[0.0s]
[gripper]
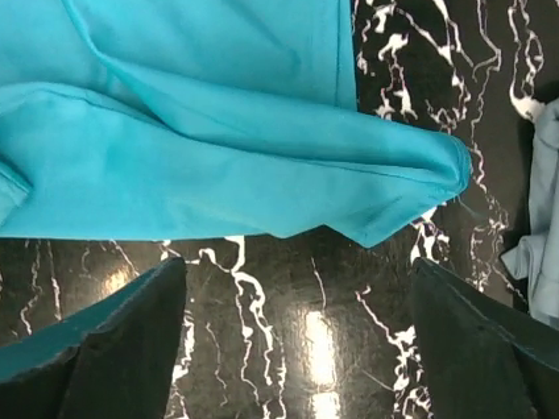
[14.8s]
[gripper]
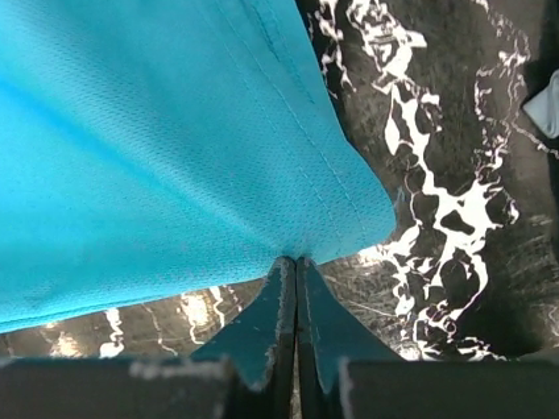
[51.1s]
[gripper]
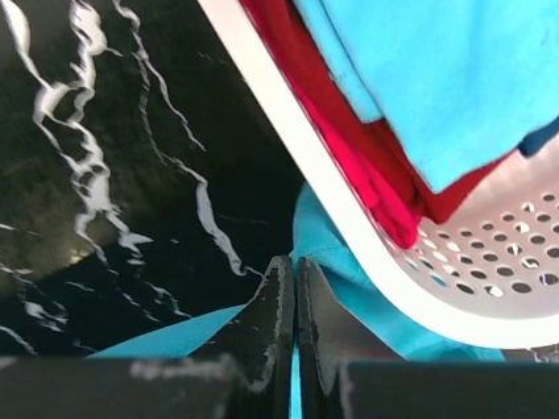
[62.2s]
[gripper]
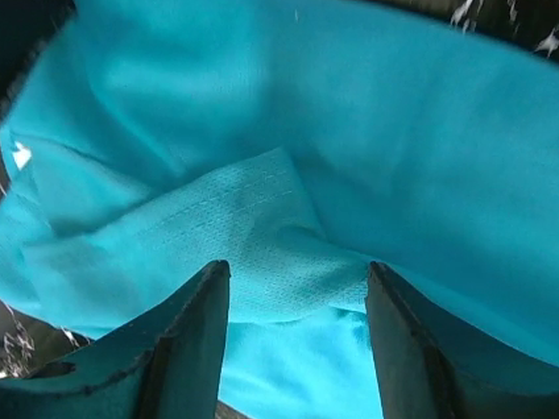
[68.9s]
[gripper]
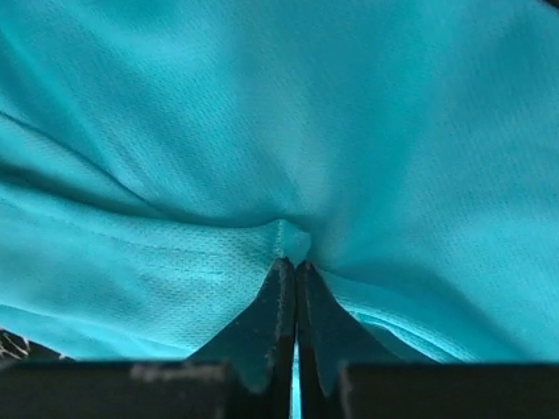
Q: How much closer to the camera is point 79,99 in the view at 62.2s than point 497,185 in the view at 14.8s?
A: 4.3 centimeters
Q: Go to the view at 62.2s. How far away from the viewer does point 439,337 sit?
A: ~8.7 centimeters
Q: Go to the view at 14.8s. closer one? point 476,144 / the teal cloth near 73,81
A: the teal cloth near 73,81
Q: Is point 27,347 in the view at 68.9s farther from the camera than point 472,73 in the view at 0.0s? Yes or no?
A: no
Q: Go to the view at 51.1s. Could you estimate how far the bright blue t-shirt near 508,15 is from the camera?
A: ~16.3 centimeters
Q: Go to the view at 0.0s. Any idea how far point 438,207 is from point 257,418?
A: ~19.2 centimeters
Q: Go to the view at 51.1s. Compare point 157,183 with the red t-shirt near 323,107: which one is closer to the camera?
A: the red t-shirt near 323,107
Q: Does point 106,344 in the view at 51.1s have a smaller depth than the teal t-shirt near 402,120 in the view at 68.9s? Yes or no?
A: no
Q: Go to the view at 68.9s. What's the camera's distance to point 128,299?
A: ~18.2 centimeters
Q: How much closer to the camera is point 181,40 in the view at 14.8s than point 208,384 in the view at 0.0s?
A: 15.5 centimeters
